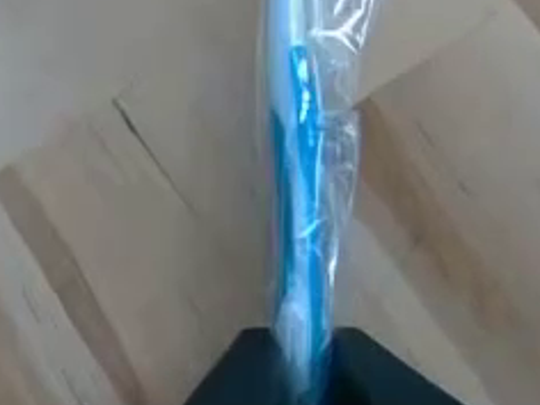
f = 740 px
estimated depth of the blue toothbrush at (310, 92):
10.5 cm
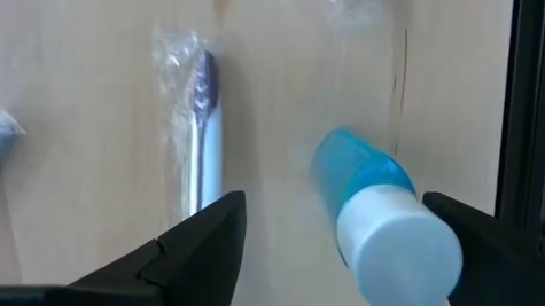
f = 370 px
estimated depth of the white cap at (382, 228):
7.1 cm
